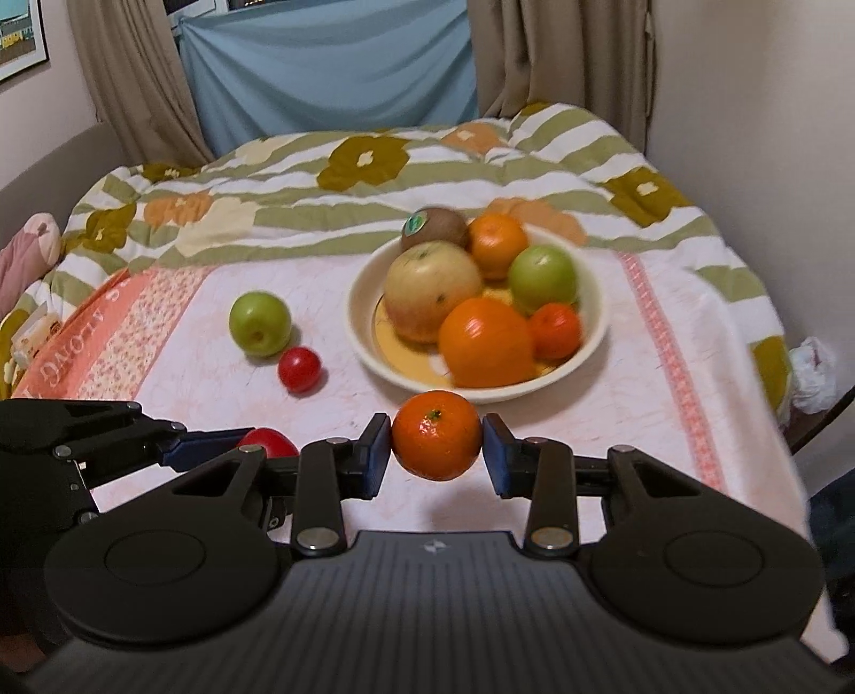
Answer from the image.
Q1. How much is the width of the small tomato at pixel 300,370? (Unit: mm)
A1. approx. 34 mm

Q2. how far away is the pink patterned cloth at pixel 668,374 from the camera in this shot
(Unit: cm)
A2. approx. 26.0 cm

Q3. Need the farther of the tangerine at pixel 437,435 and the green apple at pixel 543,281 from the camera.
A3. the green apple

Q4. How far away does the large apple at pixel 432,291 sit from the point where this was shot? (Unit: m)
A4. approx. 0.260 m

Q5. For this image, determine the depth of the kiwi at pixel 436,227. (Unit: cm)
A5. approx. 30.6 cm

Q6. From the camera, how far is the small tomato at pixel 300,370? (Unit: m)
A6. approx. 0.270 m

